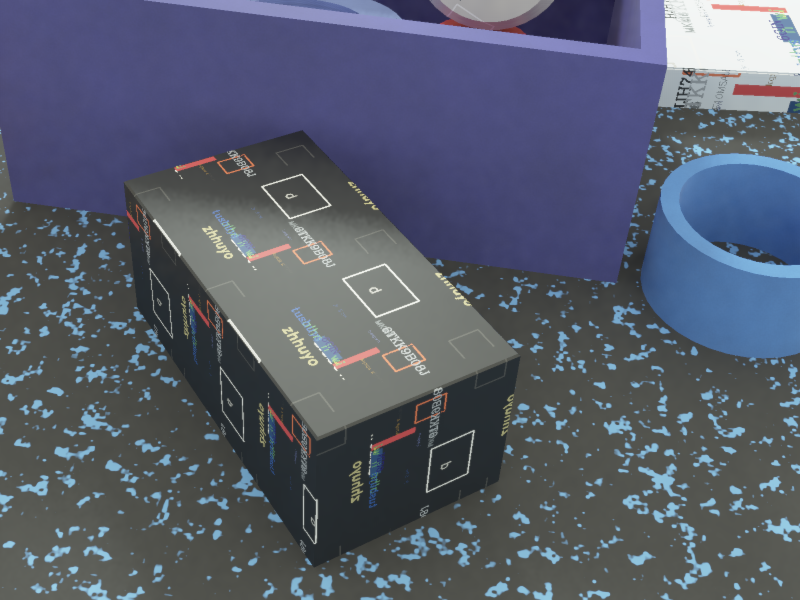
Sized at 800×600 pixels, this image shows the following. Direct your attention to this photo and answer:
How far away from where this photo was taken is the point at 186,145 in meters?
0.570

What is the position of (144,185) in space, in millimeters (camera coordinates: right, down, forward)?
(-106, -47, 504)

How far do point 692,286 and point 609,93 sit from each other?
3.74 inches

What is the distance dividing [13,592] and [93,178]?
0.224 meters

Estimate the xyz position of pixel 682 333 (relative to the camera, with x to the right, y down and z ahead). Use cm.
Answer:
(13.0, 1.5, 56.2)

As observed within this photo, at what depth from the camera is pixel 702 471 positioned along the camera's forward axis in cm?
50.1

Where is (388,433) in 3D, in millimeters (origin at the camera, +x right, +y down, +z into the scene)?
(-4, 47, 426)

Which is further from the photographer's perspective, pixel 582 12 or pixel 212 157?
pixel 582 12

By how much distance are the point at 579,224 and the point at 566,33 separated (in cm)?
18.9

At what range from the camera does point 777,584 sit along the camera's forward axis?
461 millimetres

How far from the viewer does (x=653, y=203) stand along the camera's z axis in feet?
2.094

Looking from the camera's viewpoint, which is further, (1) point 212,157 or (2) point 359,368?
(1) point 212,157

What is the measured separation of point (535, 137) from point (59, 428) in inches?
9.39

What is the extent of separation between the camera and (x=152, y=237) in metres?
0.496

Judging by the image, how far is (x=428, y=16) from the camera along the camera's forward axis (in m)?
0.719

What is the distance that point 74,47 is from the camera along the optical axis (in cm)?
54.3

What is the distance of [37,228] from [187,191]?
4.96 inches

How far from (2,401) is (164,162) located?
0.140m

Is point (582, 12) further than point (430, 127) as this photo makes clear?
Yes

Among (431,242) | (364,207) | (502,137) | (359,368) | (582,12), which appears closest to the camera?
(359,368)

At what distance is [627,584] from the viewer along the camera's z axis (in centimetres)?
45.6

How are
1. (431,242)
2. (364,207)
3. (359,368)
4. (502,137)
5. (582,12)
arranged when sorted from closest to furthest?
1. (359,368)
2. (364,207)
3. (502,137)
4. (431,242)
5. (582,12)

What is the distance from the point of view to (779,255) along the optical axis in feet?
1.998
